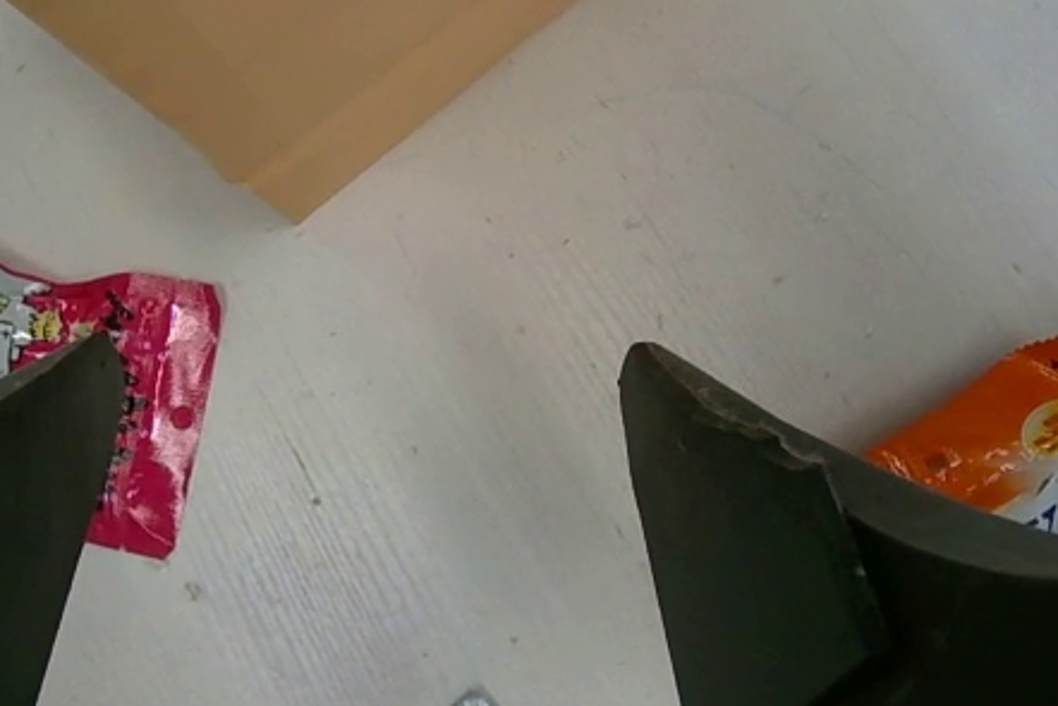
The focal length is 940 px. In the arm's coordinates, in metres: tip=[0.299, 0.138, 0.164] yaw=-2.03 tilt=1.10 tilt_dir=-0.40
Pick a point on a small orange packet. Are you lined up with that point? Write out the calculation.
Small orange packet: pixel (1054, 443)
Where the gripper would land if lowered straight down: (440, 410)
Gap right in the picture ≈ 0.165 m
Gap up in the picture ≈ -0.011 m
Picture right, in the arm's axes = (cos(yaw), sin(yaw)) = (cos(-2.03), sin(-2.03)) = (-0.443, -0.896)
Picture up, in the arm's axes = (-sin(yaw), cos(yaw)) = (0.896, -0.443)
Move = gap right · picture right + gap up · picture up = 0.165 · (-0.443, -0.896) + (-0.011) · (0.896, -0.443) = (-0.083, -0.143) m
Target = tip + move = (0.299, 0.138) + (-0.083, -0.143) = (0.216, -0.005) m
Length of the move = √((-0.083)² + (-0.143)²) = 0.165 m
Lined up (within 0.02 m)? 0.165 ≥ 0.02, so no
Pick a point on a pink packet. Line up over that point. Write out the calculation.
Pink packet: pixel (5, 319)
Where the gripper would land if lowered straight down: (440, 410)
Gap right in the picture ≈ -0.140 m
Gap up in the picture ≈ 0.029 m
Picture right, in the arm's axes = (cos(yaw), sin(yaw)) = (cos(-2.03), sin(-2.03)) = (-0.443, -0.896)
Picture up, in the arm's axes = (-sin(yaw), cos(yaw)) = (0.896, -0.443)
Move = gap right · picture right + gap up · picture up = -0.140 · (-0.443, -0.896) + 0.029 · (0.896, -0.443) = (0.088, 0.113) m
Target = tip + move = (0.299, 0.138) + (0.088, 0.113) = (0.387, 0.251) m
Length of the move = √(0.088² + 0.113²) = 0.143 m
Already lined up (within 0.02 m)? 0.143 ≥ 0.02, so no
